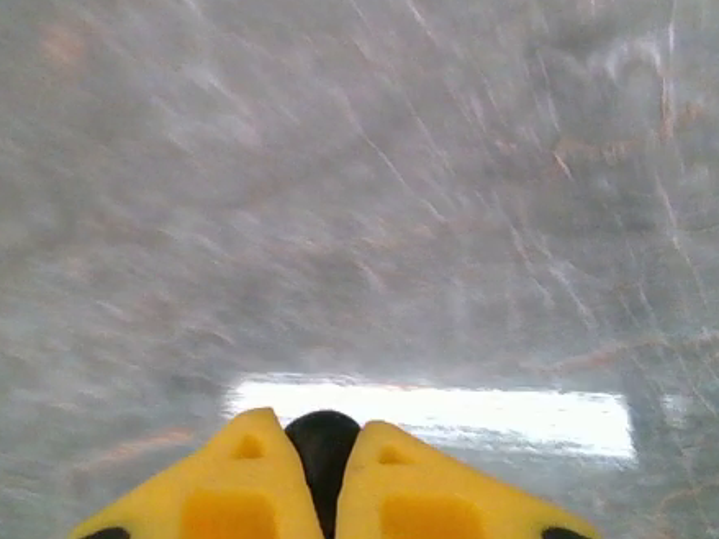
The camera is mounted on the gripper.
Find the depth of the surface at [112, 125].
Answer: about 243 mm
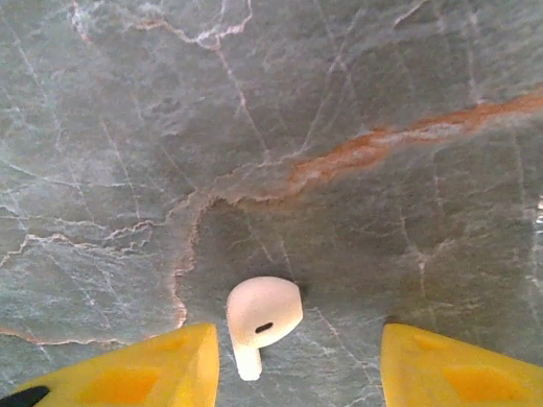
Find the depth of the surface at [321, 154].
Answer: about 75 mm
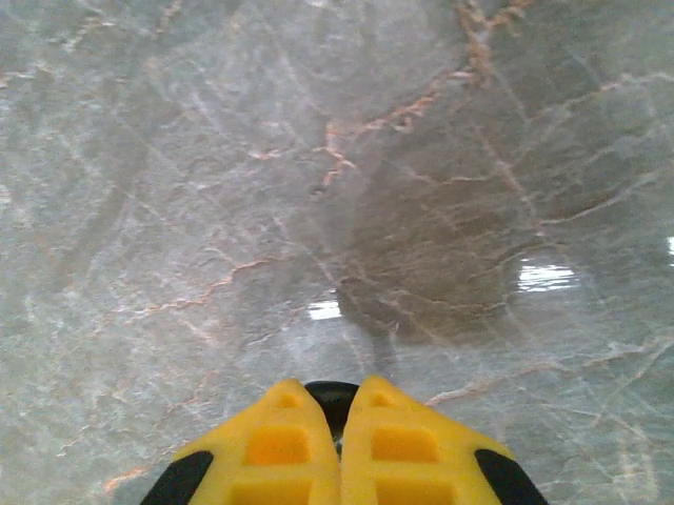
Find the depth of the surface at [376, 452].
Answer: about 70 mm
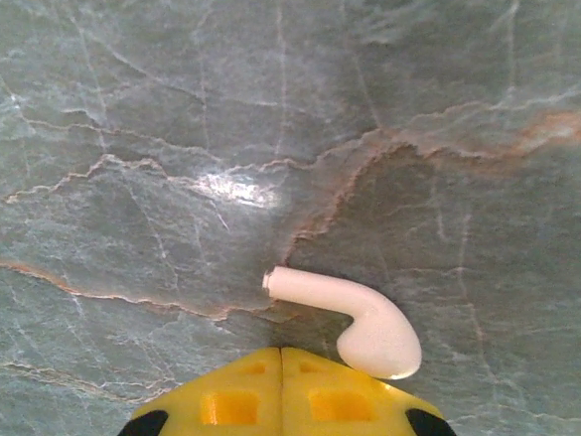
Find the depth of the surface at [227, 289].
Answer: about 87 mm
